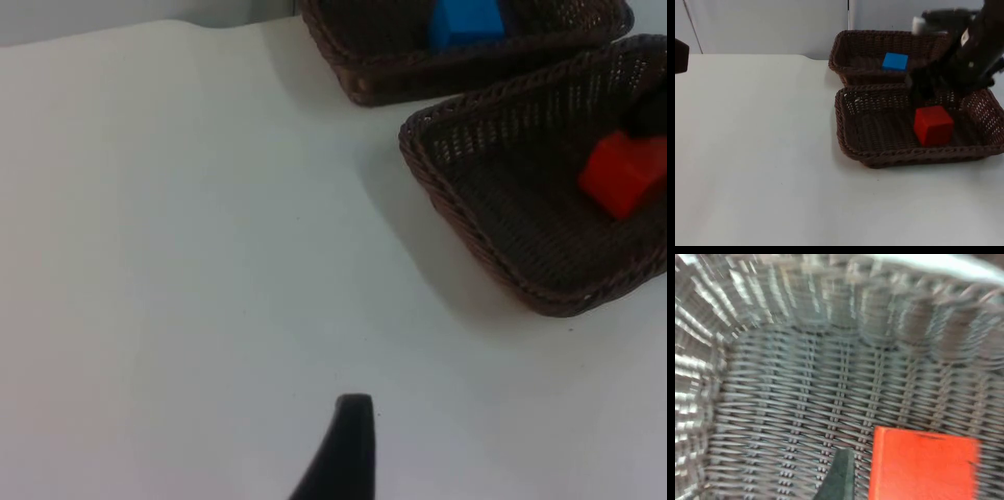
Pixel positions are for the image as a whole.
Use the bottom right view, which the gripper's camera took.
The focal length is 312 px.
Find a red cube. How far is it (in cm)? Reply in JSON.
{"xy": [923, 464], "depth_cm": 15.1}
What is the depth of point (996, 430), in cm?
19.6
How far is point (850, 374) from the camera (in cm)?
20.2
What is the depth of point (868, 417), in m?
0.200
